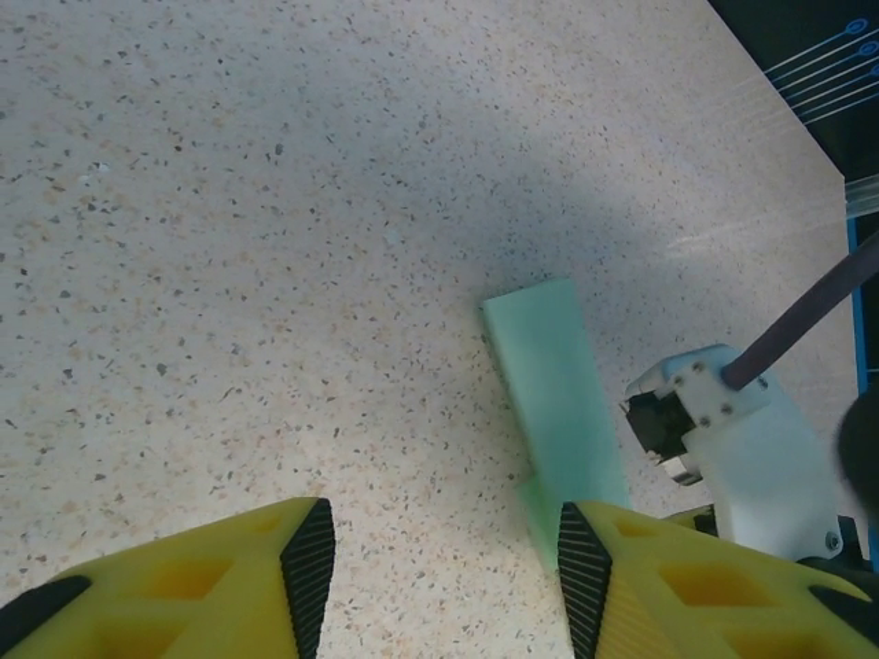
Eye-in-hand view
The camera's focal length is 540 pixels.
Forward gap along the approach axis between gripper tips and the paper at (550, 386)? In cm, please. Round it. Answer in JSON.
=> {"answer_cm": 20}
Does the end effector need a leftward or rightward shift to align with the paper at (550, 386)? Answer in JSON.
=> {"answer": "right"}
